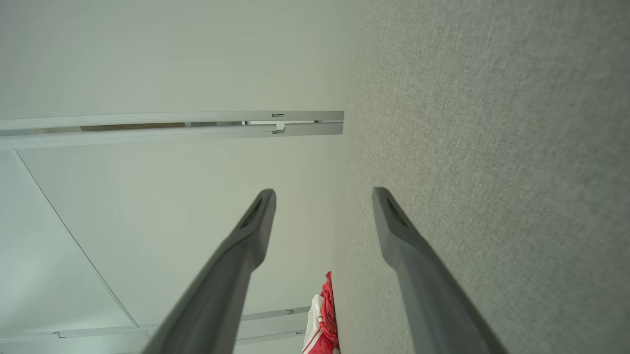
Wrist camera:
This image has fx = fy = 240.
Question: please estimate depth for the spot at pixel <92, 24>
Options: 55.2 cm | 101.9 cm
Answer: 55.2 cm

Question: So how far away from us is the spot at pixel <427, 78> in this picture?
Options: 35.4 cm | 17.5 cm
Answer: 17.5 cm

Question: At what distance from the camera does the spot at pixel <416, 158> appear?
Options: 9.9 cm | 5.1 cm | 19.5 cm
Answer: 19.5 cm

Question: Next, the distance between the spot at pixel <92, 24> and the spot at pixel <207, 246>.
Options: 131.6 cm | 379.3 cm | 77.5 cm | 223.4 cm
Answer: 77.5 cm

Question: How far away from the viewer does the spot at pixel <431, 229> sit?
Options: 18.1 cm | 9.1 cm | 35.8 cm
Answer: 18.1 cm

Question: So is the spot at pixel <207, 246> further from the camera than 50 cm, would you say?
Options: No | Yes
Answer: Yes

